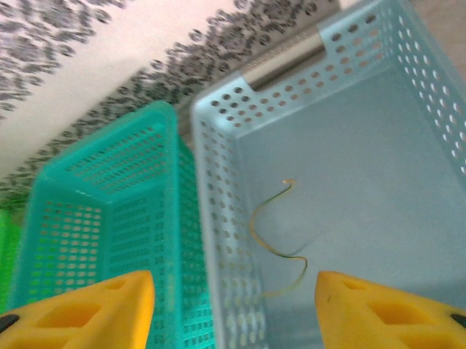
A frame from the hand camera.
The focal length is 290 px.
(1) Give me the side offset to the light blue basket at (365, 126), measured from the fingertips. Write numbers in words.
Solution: right by thirteen centimetres
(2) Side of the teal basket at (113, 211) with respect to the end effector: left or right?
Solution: left
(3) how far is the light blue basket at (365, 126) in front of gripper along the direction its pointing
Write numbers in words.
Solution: twenty-one centimetres
